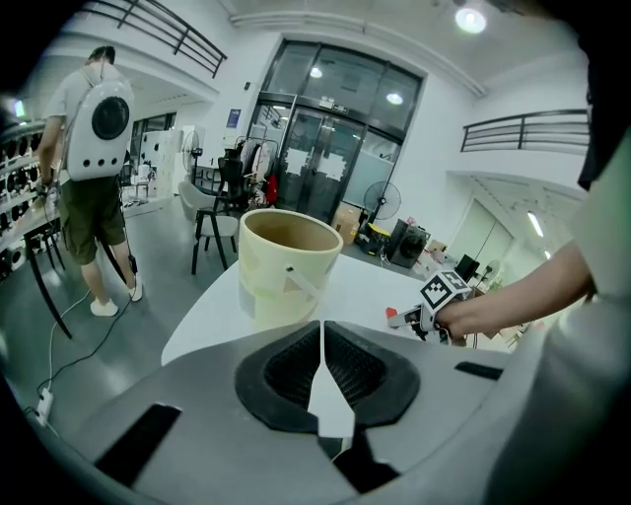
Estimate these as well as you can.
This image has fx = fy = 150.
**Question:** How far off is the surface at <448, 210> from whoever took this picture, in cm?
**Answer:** 301.0 centimeters

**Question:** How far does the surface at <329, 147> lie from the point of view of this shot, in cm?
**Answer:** 291.6 centimeters

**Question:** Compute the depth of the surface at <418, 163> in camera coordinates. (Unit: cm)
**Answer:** 266.1 centimeters

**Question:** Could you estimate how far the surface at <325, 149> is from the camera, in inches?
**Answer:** 115.8 inches

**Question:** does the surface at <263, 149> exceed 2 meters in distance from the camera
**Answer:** yes

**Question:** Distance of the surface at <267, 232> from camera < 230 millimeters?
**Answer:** no

